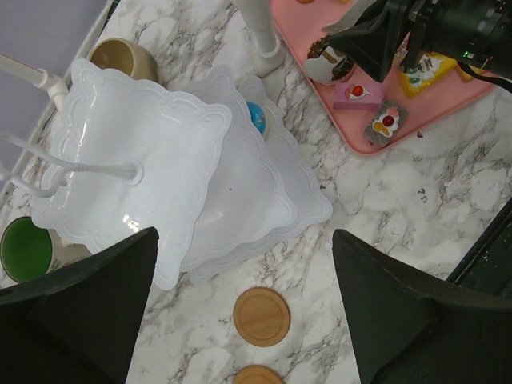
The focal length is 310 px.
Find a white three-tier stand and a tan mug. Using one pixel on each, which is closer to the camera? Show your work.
White three-tier stand: pixel (144, 160), depth ≈ 25.6 cm
Tan mug: pixel (125, 56), depth ≈ 48.9 cm
Depths: 25.6 < 48.9
Closer to the camera: white three-tier stand
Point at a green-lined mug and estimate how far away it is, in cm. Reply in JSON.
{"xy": [24, 248], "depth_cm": 49.5}
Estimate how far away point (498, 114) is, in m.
0.41
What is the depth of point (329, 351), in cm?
45.8
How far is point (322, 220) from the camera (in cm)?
44.2
